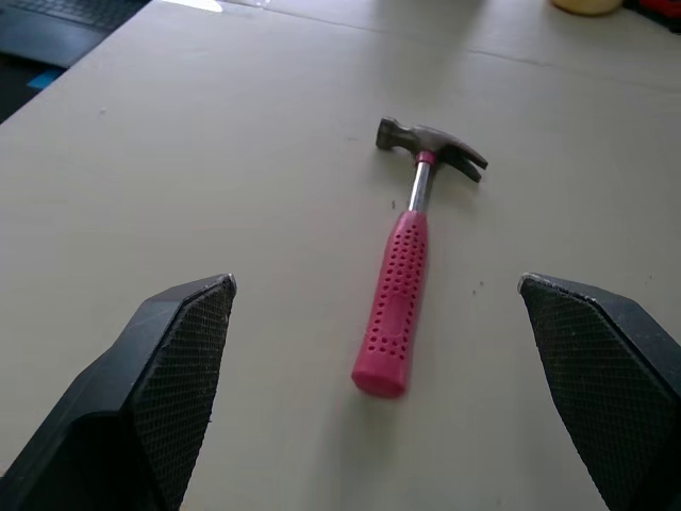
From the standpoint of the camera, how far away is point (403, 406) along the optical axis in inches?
6.95

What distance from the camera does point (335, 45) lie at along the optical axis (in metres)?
0.368

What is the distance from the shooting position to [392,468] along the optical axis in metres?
0.160

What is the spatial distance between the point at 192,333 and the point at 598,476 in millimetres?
75

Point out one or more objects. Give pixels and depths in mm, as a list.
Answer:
- hammer (410,289): 196 mm

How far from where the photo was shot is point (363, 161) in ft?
0.882

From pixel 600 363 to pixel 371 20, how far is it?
1.361 feet

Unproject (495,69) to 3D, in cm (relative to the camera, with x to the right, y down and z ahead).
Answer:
(13.5, -16.4, 36.5)

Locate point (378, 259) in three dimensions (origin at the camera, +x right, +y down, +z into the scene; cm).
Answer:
(1.9, 0.2, 22.2)

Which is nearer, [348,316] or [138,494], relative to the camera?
[138,494]

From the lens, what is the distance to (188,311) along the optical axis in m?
0.074

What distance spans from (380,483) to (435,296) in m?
0.091

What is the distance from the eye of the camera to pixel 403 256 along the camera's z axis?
0.676 ft

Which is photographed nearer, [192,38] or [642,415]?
[642,415]

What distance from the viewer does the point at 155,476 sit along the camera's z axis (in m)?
0.061

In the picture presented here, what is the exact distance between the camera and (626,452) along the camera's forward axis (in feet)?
0.213

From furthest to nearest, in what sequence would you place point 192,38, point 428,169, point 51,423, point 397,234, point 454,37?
point 454,37, point 192,38, point 428,169, point 397,234, point 51,423

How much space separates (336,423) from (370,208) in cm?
12.2
